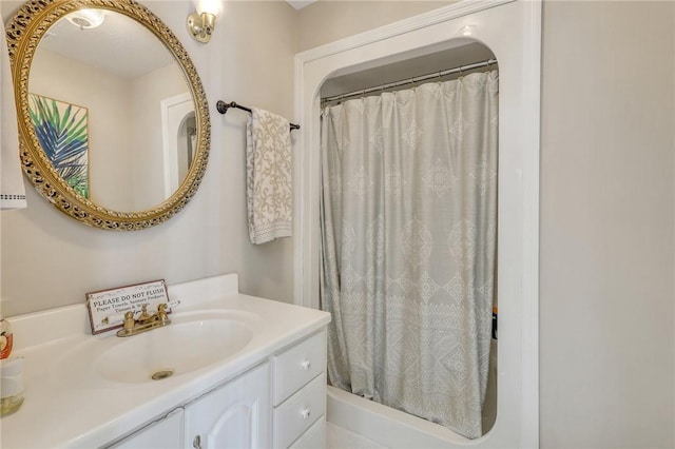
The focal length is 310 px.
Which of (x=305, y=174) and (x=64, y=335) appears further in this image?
(x=305, y=174)

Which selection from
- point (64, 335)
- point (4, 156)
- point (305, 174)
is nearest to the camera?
point (4, 156)

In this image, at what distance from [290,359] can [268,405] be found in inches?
5.2

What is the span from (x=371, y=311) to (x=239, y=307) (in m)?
0.81

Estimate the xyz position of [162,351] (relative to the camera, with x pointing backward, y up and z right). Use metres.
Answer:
(-0.97, -0.40, -0.55)

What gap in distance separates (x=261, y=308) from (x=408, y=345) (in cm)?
89

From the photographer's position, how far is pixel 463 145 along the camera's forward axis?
1.49m

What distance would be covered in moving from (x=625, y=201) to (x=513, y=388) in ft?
2.64

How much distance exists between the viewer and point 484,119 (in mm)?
1451

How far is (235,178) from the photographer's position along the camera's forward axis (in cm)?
141

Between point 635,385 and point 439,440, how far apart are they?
78 centimetres

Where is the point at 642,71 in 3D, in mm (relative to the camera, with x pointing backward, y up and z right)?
(-1018, 510, 1015)

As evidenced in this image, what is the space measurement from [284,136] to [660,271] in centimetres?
156

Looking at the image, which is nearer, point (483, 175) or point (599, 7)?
point (599, 7)

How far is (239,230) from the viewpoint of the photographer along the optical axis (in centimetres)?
143

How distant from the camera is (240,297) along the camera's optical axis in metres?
1.31

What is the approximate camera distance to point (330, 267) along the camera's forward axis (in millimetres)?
1855

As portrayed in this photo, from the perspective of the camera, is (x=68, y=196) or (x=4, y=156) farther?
(x=68, y=196)

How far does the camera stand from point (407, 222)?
1.62 metres

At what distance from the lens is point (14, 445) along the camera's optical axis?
47 cm

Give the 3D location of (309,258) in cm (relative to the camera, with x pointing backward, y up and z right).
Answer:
(-178, -20, -16)

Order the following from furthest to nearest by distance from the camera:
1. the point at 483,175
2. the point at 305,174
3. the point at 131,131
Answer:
the point at 305,174, the point at 483,175, the point at 131,131

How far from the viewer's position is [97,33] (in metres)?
0.97
